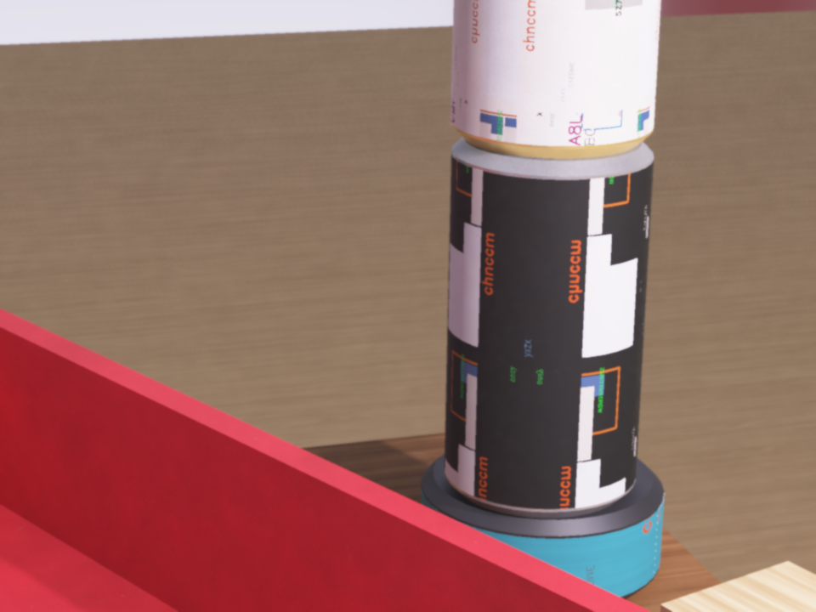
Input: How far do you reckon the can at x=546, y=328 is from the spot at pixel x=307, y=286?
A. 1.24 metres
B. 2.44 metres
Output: B.
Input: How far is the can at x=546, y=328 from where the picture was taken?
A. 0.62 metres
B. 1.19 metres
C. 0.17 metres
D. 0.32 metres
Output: A.
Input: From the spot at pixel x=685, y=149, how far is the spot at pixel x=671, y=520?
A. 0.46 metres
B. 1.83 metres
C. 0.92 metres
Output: B.
